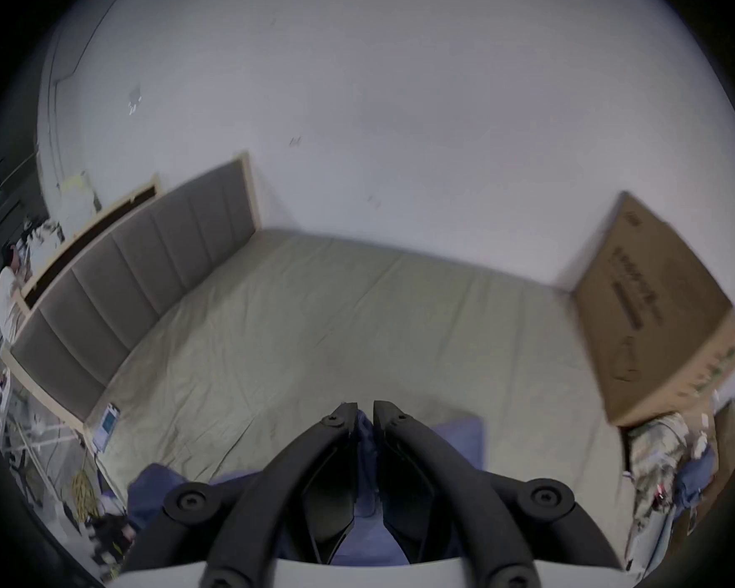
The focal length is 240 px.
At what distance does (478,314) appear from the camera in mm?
694

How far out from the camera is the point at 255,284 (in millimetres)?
764

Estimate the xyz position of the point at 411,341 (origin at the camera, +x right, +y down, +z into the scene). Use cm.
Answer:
(11.5, 12.6, 60.8)

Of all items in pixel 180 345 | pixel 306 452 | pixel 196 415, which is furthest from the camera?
pixel 180 345

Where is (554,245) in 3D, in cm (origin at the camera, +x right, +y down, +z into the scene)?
(76.2, -20.6, 76.4)

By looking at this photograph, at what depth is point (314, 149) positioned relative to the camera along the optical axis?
727mm

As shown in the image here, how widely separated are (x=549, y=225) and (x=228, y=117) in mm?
1312

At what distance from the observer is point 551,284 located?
2.870 ft

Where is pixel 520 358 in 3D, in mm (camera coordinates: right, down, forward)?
(436, 180, 568)

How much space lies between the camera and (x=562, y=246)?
754mm

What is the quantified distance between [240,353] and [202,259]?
1.838ft

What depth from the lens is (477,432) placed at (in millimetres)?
419

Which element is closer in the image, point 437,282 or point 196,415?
point 196,415

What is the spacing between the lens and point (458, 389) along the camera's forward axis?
504 millimetres

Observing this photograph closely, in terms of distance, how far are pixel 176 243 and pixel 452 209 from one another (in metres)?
1.051

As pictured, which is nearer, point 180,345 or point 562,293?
point 180,345

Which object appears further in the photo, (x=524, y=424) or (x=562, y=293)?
(x=562, y=293)

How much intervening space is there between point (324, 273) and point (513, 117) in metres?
0.837

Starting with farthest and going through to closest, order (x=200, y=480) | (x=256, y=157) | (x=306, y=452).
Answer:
(x=256, y=157), (x=200, y=480), (x=306, y=452)

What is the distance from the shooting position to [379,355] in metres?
0.575

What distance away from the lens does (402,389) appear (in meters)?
0.506

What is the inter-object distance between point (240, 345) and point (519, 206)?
1.012 metres

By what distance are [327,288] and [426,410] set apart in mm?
472
